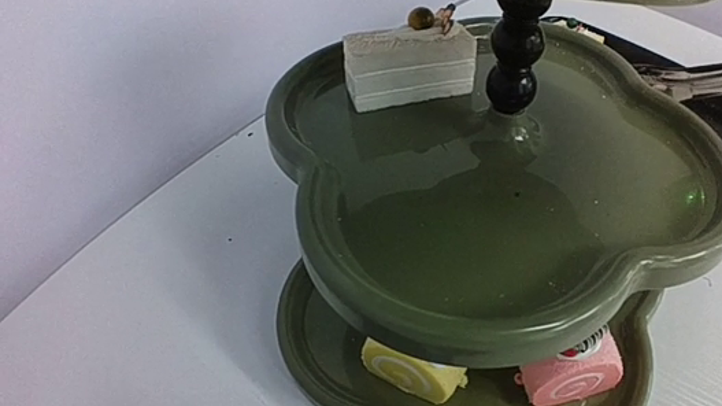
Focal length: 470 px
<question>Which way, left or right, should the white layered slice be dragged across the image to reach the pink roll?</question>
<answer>right</answer>
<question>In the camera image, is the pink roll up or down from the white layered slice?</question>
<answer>down</answer>
